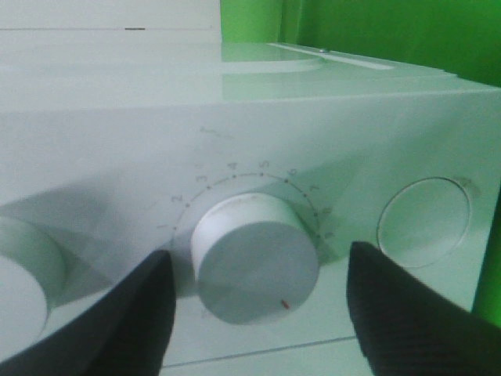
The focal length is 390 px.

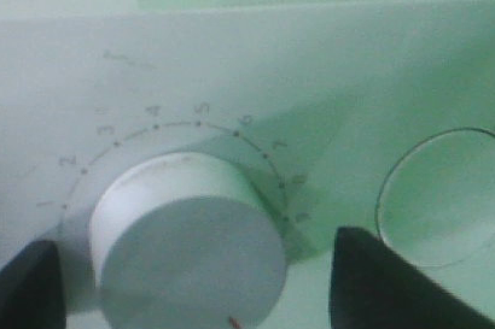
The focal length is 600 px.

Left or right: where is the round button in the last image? right
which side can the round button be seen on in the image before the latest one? right
